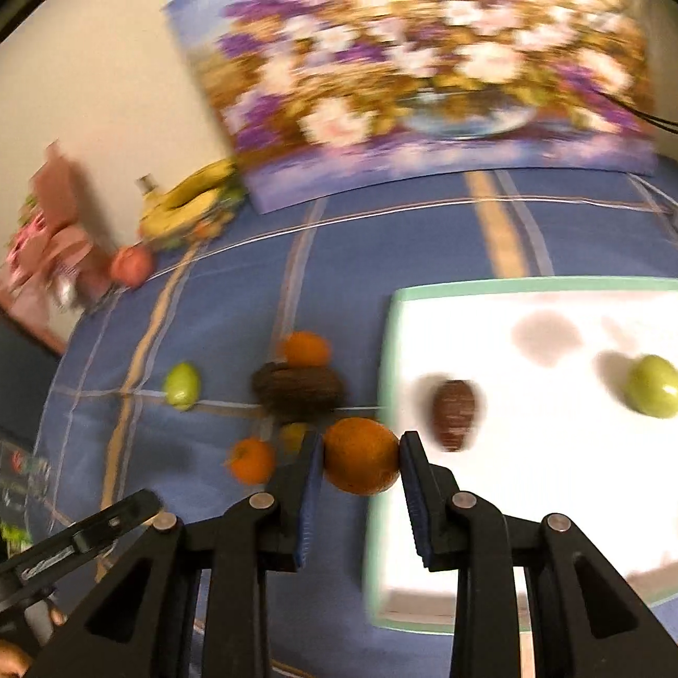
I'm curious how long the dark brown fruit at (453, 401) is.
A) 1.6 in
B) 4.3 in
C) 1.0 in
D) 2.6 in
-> A
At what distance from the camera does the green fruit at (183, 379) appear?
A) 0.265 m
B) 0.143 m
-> A
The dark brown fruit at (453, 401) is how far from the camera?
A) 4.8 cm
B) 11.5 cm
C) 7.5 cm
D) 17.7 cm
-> D
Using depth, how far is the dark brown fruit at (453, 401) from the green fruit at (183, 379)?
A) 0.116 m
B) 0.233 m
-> B
